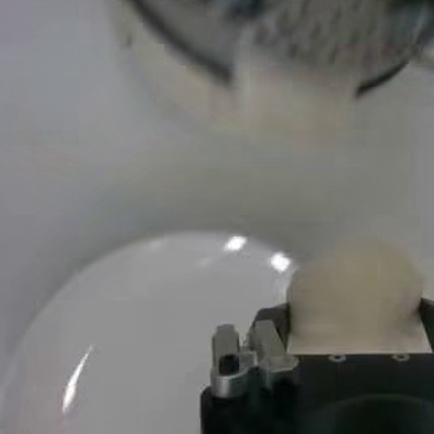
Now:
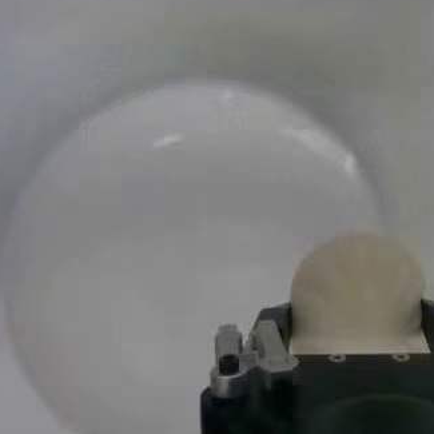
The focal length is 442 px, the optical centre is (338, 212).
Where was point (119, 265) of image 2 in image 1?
[107, 383]
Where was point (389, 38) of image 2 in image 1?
[371, 184]
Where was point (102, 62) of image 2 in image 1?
[118, 202]
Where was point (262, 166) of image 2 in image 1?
[247, 297]
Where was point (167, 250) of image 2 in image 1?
[152, 371]
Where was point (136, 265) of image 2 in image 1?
[123, 384]
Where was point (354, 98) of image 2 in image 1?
[335, 236]
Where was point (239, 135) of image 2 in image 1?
[229, 270]
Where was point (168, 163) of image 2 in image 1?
[164, 293]
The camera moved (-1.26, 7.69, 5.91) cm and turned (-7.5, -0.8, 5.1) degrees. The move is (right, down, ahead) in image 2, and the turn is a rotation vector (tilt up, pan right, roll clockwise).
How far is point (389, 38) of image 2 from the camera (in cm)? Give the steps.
In image 1: (371, 184)
Lens distortion: small
Without the rotation = (371, 184) rotated by (7.5, 0.8, -5.1) degrees = (373, 122)
Shift in y = 122 − 38 = 84 px
Pixels from centre = 122 − 212 = -90 px
Depth = (focal length × move down − pixels from centre × move ahead) ÷ shift = (442 × 7.69 − (-90) × 5.91) ÷ 84 = (3398.98 − (-531.9)) ÷ 84 = 3930.88 ÷ 84 = 46.8 cm
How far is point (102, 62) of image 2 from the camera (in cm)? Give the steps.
In image 1: (118, 202)
Lens distortion: small
Without the rotation = (118, 202) rotated by (7.5, 0.8, -5.1) degrees = (121, 163)
Shift in y = 163 − 62 = 101 px
Pixels from centre = 163 − 212 = -49 px
Depth = (focal length × move down − pixels from centre × move ahead) ÷ shift = (442 × 7.69 − (-49) × 5.91) ÷ 101 = (3398.98 − (-289.59)) ÷ 101 = 3688.57 ÷ 101 = 36.5 cm
